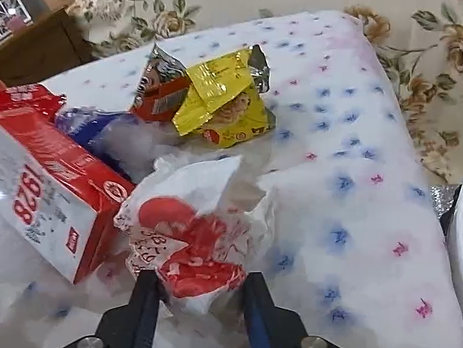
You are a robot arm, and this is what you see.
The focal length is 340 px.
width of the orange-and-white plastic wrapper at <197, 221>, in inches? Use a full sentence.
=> The orange-and-white plastic wrapper at <197, 221> is roughly 2.0 in across.
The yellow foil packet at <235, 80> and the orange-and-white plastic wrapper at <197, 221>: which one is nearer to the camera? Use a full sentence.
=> Between the orange-and-white plastic wrapper at <197, 221> and the yellow foil packet at <235, 80>, the nearer to the camera turns out to be the orange-and-white plastic wrapper.
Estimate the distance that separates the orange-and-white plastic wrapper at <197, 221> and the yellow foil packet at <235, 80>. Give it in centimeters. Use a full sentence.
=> The actual distance between the orange-and-white plastic wrapper at <197, 221> and the yellow foil packet at <235, 80> is close to 9.3 cm.
